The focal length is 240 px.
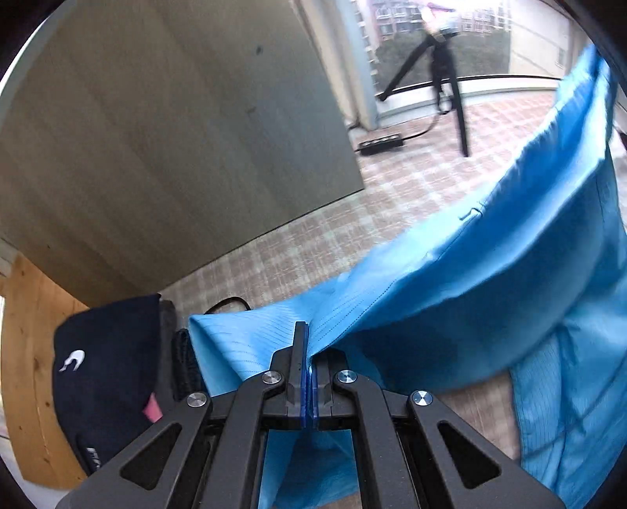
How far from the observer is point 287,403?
6.8 centimetres

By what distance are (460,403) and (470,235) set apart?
167 mm

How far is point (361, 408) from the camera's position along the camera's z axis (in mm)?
61

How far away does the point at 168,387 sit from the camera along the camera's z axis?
0.637 ft

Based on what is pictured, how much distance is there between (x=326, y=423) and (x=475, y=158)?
0.348 metres

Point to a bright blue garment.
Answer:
[490,282]

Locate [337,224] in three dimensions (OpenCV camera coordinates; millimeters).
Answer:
(29, -46, 273)

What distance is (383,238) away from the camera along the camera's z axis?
249 millimetres

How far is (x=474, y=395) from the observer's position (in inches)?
6.31

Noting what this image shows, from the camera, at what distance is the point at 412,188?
0.860 feet

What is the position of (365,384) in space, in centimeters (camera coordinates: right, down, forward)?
(1.8, 4.0, 7.2)

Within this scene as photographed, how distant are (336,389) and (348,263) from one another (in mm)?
184

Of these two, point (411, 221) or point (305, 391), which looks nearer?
point (305, 391)

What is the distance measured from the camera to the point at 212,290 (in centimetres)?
29.3

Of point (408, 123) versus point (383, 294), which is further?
point (408, 123)

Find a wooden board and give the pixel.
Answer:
[28,352]

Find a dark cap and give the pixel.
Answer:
(106, 372)

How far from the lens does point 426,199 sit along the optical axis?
0.251 m

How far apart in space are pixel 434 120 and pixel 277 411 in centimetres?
41.7

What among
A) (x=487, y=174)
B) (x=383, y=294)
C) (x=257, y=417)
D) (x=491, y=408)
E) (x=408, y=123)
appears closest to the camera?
(x=257, y=417)
